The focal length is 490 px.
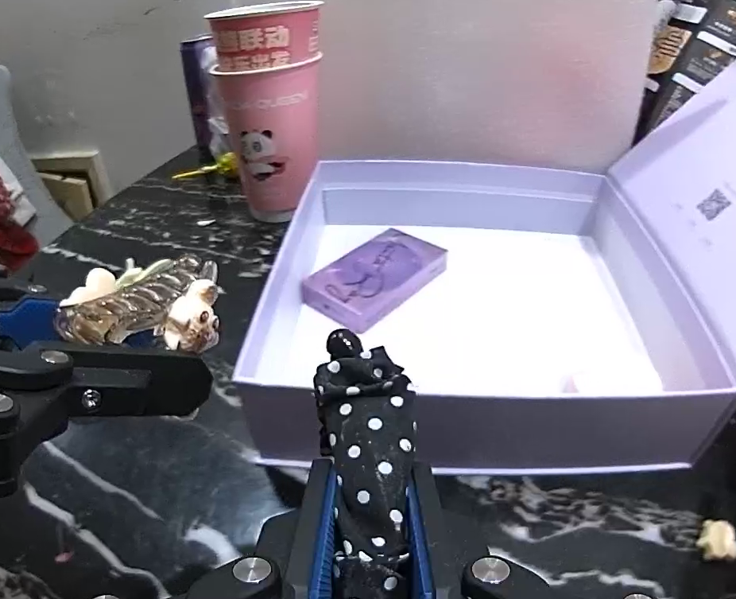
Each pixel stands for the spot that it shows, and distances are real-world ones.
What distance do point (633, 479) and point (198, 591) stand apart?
8.39 inches

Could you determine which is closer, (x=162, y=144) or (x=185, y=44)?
(x=185, y=44)

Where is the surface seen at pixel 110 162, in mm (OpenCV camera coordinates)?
(-537, -298, 904)

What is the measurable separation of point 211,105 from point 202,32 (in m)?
0.30

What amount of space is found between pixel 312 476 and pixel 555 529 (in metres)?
0.14

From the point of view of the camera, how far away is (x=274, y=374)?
0.800ft

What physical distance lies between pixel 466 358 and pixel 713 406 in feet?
0.45

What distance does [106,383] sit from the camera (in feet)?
0.34

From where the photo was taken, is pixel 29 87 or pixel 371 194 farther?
pixel 29 87

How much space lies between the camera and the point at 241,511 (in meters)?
0.20

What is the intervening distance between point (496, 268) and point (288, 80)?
20.0 centimetres

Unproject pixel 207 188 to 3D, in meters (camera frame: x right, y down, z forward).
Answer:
(-0.163, -0.116, 0.475)

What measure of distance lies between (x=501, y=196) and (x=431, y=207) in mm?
55

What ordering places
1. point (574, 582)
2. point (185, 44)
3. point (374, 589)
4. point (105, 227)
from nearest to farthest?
point (374, 589)
point (574, 582)
point (105, 227)
point (185, 44)

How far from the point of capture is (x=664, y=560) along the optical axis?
6.59 inches

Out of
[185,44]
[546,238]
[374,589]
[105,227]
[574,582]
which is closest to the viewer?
[374,589]

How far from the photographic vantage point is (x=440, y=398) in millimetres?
180

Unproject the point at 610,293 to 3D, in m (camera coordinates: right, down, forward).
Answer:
(0.168, -0.007, 0.313)

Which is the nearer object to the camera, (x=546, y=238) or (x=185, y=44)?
(x=546, y=238)

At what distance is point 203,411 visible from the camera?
24.8 centimetres

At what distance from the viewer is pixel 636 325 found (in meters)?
0.28

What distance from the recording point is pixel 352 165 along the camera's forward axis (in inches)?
14.06

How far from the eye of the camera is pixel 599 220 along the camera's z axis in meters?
0.35
